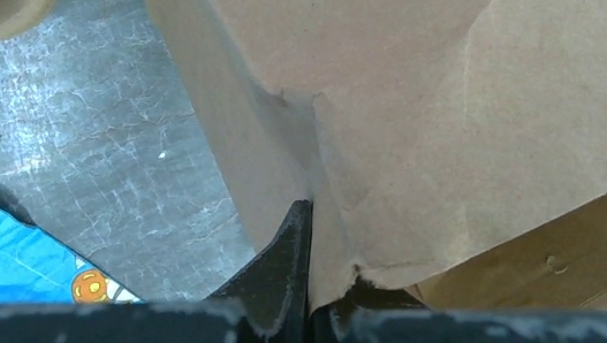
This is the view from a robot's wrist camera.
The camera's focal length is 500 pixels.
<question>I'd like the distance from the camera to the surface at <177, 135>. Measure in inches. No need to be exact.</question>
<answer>15</answer>
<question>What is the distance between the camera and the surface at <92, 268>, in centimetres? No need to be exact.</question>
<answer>40</answer>
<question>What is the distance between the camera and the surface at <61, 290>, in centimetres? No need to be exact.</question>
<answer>39</answer>
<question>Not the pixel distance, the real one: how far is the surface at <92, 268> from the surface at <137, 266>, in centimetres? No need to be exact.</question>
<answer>3</answer>
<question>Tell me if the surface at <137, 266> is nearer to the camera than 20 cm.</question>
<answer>no</answer>
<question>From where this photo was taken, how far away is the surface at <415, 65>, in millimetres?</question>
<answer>136</answer>
